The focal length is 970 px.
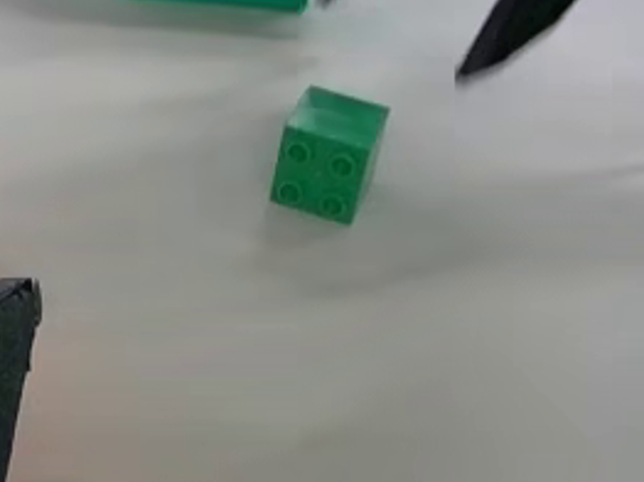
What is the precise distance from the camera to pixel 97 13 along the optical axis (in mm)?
425

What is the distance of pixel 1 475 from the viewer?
89 millimetres

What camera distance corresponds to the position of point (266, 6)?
46.1 centimetres

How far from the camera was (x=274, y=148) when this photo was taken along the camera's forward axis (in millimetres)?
348

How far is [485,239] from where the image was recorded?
0.322m

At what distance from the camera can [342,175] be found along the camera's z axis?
0.310 metres

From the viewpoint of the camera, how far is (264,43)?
0.428 metres

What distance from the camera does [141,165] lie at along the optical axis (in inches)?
12.72
